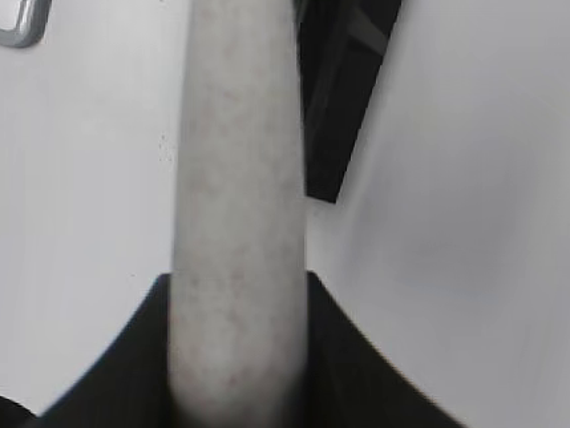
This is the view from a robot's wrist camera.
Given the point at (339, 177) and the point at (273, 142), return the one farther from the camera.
the point at (339, 177)

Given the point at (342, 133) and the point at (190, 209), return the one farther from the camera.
the point at (342, 133)

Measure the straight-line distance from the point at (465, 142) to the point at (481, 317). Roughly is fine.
9 cm

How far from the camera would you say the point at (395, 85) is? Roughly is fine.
32 cm

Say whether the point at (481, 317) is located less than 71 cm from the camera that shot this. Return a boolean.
true

